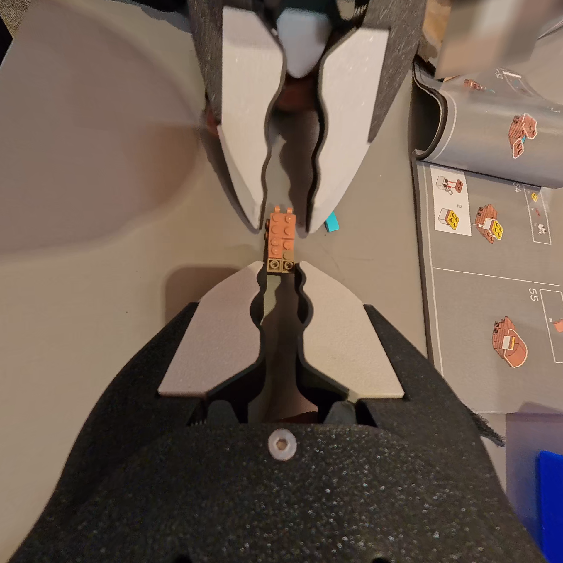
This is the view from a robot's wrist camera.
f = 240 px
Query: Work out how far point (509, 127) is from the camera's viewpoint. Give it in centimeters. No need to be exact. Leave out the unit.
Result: 17
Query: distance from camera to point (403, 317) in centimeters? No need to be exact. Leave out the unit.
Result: 16
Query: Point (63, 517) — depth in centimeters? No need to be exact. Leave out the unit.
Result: 4
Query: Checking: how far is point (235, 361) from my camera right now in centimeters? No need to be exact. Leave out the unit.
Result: 7
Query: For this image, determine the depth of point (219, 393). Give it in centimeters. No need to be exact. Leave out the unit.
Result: 6
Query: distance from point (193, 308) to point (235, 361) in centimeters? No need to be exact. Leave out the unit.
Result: 3
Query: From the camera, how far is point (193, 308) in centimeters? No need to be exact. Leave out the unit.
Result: 9
